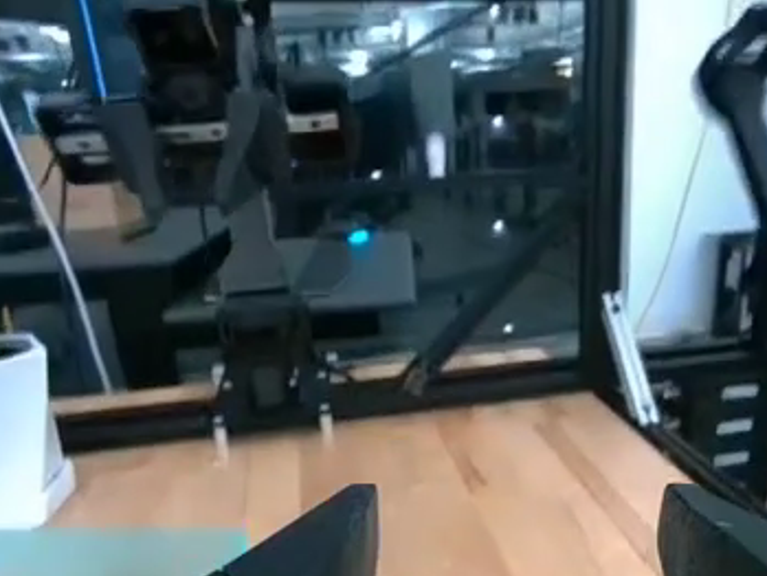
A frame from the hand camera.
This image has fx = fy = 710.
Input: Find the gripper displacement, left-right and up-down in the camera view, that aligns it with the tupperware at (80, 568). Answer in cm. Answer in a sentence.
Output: Go 25.1 cm to the left and 20.2 cm down.
